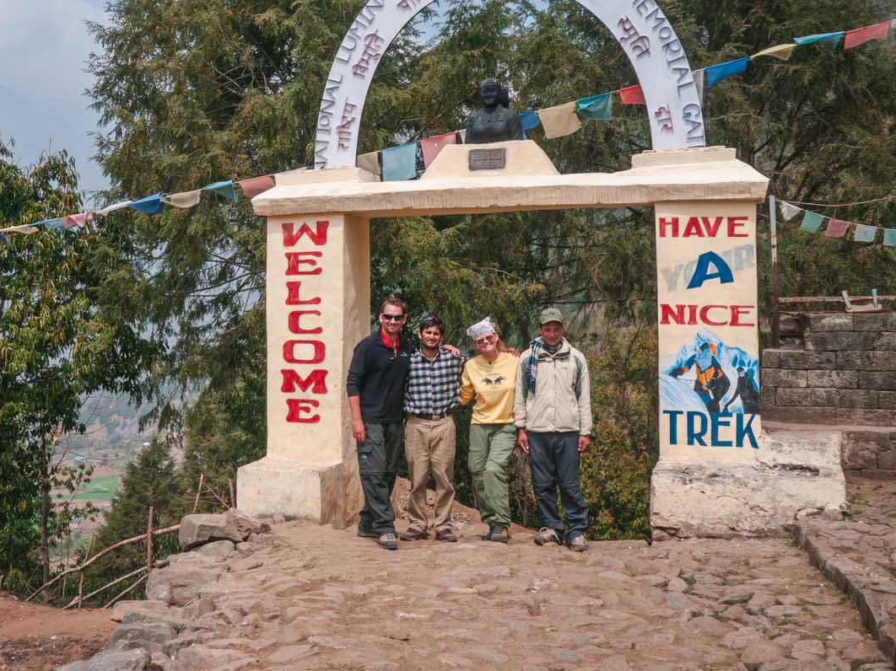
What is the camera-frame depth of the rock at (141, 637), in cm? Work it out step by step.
Edge pixels: (111, 633), (172, 639)
Actual size across the line of sight ~ 30.7 cm
Apparent size = sqrt((172 - 111)**2 + (639 - 633)**2) = 61 px
Focal length ~ 950 px
Depth = focal length * actual size / apparent size = 950 * 30.7 / 61 = 478.1 cm
